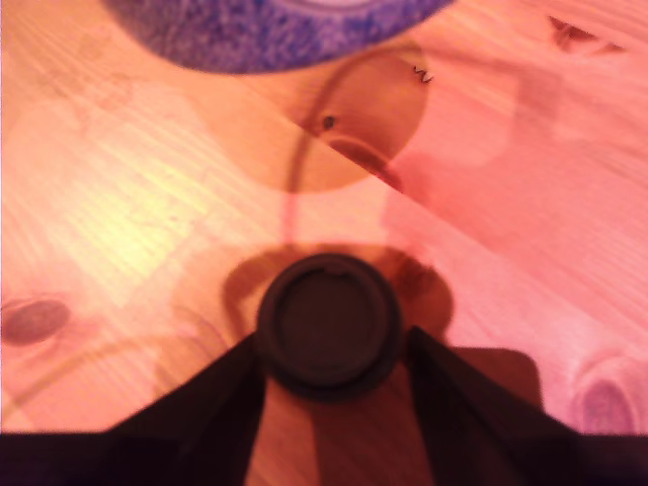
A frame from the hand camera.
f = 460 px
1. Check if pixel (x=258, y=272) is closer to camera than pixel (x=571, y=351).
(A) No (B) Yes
A
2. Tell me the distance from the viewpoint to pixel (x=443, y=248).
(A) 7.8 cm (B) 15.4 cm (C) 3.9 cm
B
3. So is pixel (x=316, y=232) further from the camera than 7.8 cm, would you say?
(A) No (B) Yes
B
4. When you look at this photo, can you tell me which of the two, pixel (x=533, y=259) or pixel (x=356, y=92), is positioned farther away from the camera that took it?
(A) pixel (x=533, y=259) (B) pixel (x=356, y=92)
B
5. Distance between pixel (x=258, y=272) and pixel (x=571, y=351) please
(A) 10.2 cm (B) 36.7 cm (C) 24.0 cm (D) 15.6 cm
A
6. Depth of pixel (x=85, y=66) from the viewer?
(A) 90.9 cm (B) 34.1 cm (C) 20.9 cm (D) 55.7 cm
C
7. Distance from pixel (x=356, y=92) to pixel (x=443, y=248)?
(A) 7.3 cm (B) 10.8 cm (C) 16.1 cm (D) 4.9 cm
A
